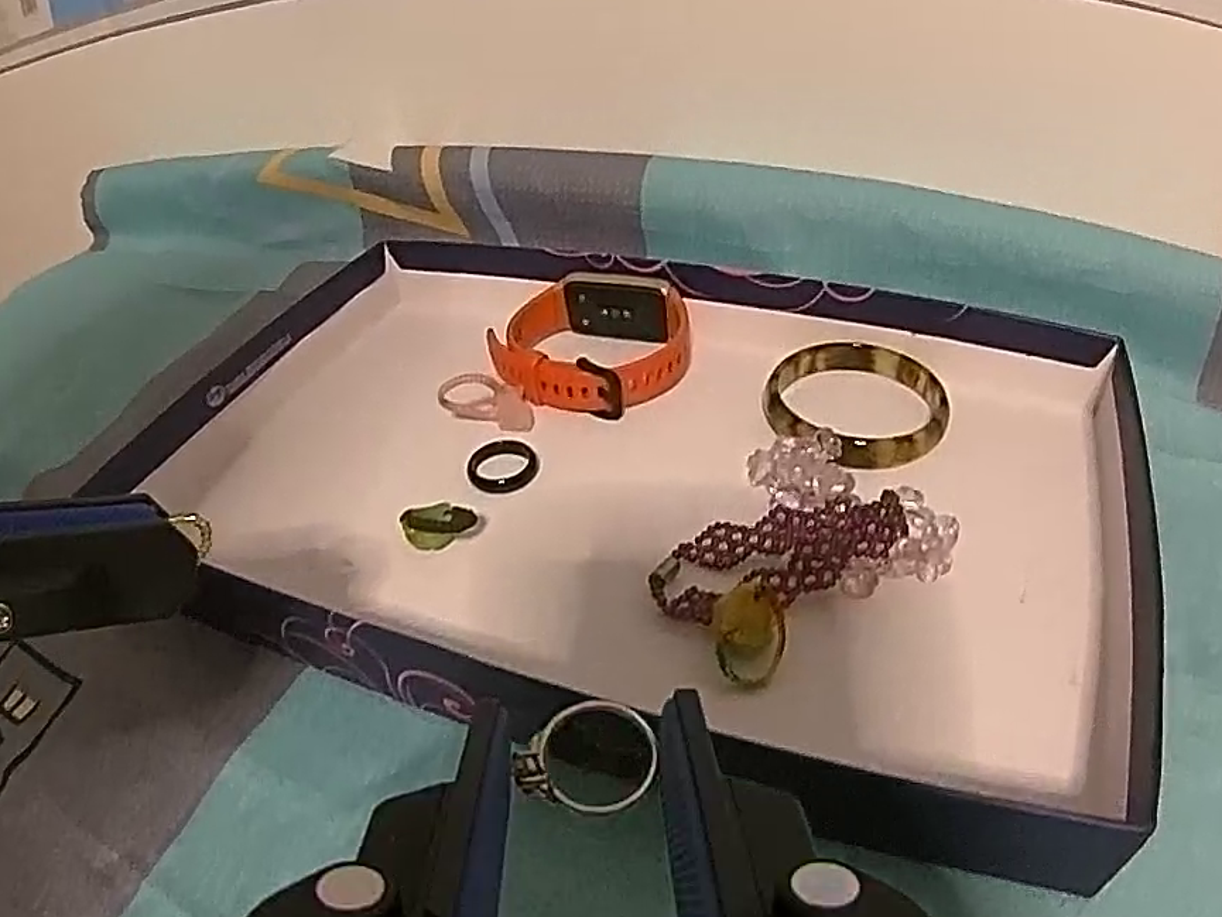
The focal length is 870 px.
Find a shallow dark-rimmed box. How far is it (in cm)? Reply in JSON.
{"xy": [978, 718], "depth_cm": 18.7}
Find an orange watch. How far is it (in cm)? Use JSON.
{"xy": [585, 303], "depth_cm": 32.1}
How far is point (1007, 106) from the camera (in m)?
0.286
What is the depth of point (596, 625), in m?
0.223
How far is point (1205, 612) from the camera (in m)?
0.198
